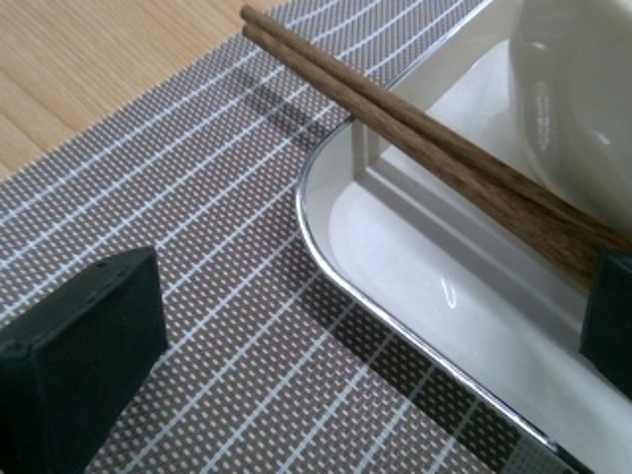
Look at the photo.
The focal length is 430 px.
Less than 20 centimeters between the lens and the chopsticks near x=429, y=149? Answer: yes
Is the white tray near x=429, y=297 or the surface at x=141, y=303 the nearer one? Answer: surface at x=141, y=303
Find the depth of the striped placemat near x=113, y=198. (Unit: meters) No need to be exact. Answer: 0.13
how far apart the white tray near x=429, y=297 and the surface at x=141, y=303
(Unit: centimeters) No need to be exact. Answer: 7
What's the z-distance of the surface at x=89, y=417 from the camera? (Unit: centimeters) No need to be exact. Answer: 7
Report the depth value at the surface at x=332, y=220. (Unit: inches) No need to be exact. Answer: 5
